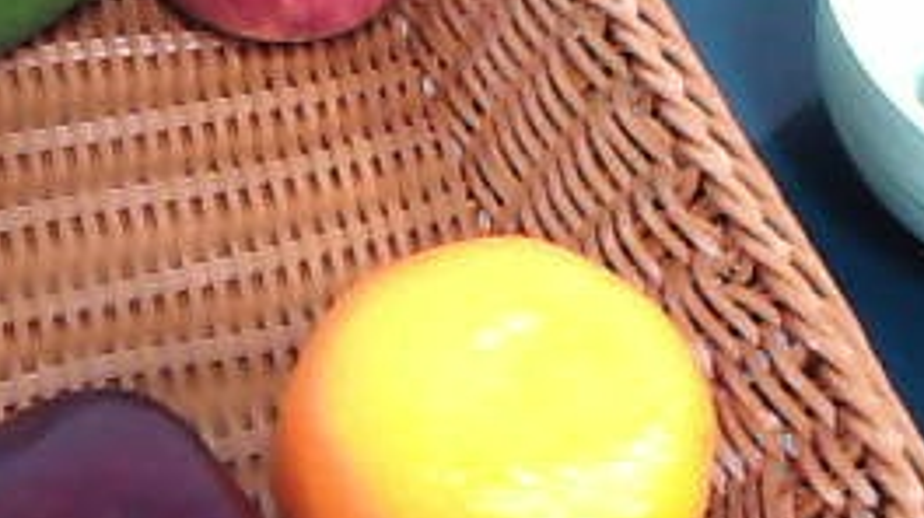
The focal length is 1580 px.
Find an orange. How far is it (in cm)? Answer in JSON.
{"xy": [498, 432], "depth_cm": 25.3}
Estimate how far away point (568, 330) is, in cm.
26.3
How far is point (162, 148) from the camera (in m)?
0.36
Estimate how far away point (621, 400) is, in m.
0.26
